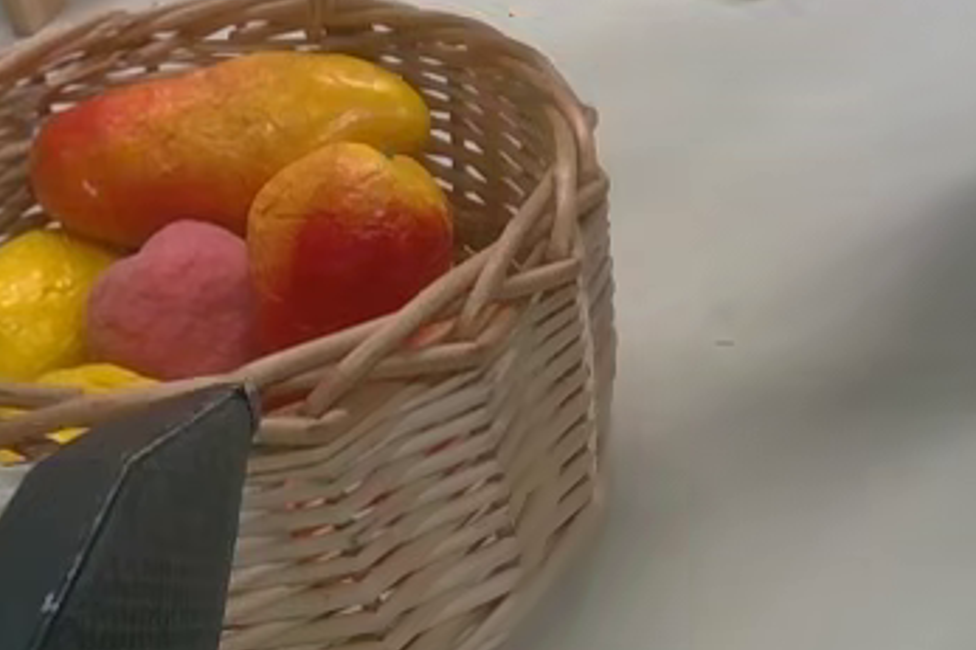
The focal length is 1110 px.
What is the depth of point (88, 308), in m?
0.294
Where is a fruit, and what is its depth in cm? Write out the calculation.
Location: (181, 147)
Edge pixels: (39, 196), (420, 98)
Size in the image = sqrt((420 - 39)^2 + (196 - 98)^2) = 393 px
Real size ≈ 11.2 cm
Depth = focal length * real size / size in the image = 1110 * 11.2 / 393 = 31.6 cm
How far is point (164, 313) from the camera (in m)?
0.279
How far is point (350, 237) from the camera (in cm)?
25.5
